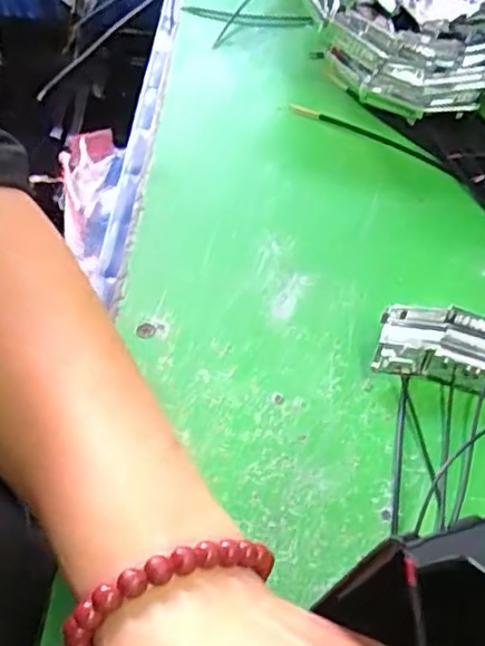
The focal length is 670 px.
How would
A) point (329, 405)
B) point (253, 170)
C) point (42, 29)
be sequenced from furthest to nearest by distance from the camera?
point (42, 29), point (253, 170), point (329, 405)

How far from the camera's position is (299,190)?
1.381ft

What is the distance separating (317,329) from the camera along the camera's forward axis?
0.353 m

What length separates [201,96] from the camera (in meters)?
0.466

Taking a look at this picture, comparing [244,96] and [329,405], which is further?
[244,96]

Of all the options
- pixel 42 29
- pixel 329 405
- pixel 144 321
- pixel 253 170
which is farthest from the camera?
pixel 42 29

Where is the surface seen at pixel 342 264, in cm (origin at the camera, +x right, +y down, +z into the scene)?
(5.7, -3.1, 38.0)

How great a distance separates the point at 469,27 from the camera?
1.344 ft

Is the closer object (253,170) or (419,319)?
(419,319)

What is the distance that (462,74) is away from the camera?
43.1 centimetres

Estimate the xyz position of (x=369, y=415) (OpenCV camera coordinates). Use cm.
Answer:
(6.2, 4.5, 32.1)

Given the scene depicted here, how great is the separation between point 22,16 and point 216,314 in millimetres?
761

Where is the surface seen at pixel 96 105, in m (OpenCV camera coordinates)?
(-0.172, -0.255, 0.902)

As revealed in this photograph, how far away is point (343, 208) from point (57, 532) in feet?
0.890

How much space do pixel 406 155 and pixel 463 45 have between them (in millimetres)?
67

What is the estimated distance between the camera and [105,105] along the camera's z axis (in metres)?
0.905

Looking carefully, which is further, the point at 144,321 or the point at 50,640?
the point at 144,321

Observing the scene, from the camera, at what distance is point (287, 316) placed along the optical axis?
0.361 meters

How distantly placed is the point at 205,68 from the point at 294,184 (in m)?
0.127

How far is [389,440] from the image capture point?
1.020 ft

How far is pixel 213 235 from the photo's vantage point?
1.307ft

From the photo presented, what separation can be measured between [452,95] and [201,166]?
16.0 cm

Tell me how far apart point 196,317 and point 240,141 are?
0.457ft
